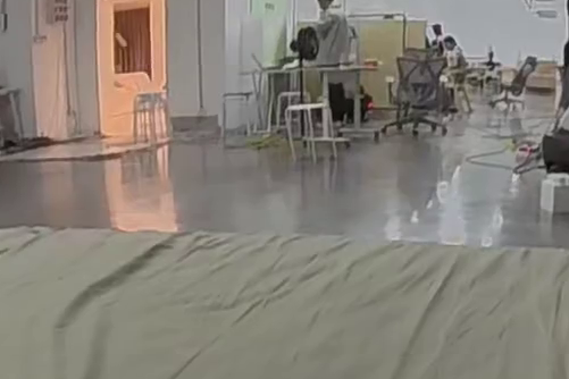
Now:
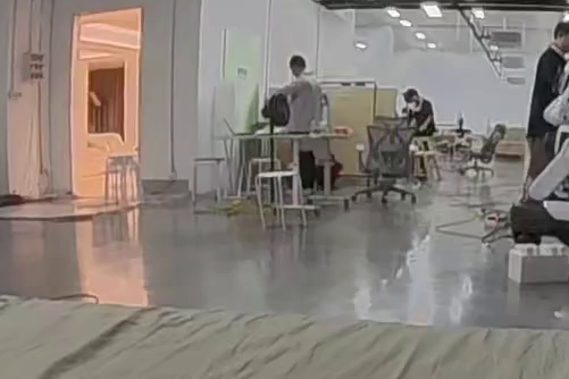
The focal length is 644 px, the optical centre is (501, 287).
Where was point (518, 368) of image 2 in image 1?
[556, 285]
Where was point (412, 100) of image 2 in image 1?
[438, 34]
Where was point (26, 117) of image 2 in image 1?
[52, 60]
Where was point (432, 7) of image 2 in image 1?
out of view
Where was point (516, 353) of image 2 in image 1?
[553, 271]
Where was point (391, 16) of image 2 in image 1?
out of view
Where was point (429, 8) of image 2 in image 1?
out of view
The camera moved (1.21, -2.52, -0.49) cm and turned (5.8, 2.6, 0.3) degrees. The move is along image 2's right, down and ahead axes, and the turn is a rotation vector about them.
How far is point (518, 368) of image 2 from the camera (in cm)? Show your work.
Same point in image 1: (556, 285)
Lens distortion: small
Corrected for the turn = (556, 285) rotated by (-5.8, -2.6, -0.3) degrees = (527, 350)
Parallax in y = 350 - 368 = -18 px
Pixels from centre = 350 - 287 = 63 px
Depth = (focal length * move down - pixels from centre * move ahead) / parallax = (644 * (-2.52) - 63 * (-0.49)) / (-18) = (-1622.88 - (-30.87)) / (-18) = -1592.01 / (-18) = 88.4 cm
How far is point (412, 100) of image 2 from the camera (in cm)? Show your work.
Same point in image 1: (438, 34)
Lens distortion: too large to triangulate
Depth: about 662.7 cm
